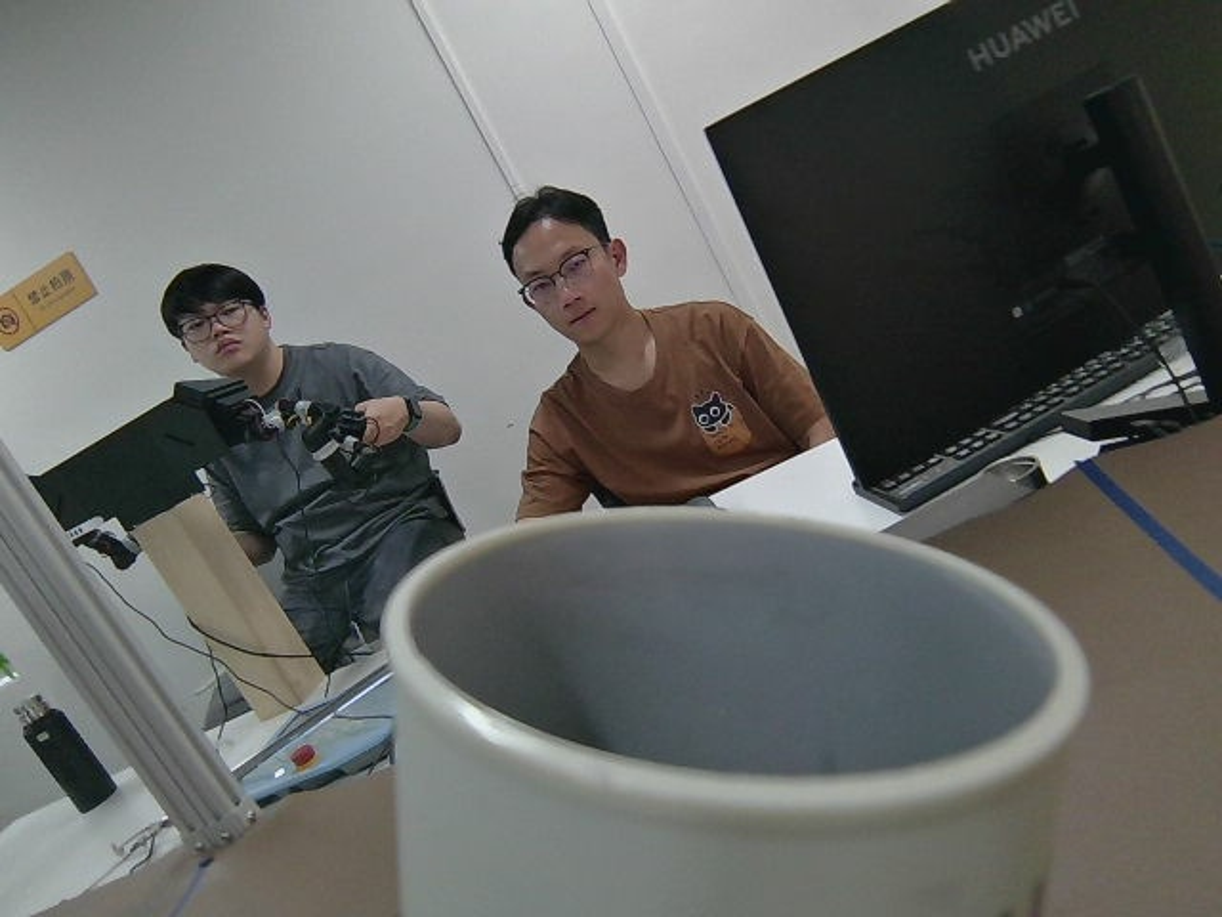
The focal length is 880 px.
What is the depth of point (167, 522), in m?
1.455
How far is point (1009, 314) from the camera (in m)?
0.725
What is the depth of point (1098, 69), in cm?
71.2
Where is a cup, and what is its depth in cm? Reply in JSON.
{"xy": [684, 711], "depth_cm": 15.0}
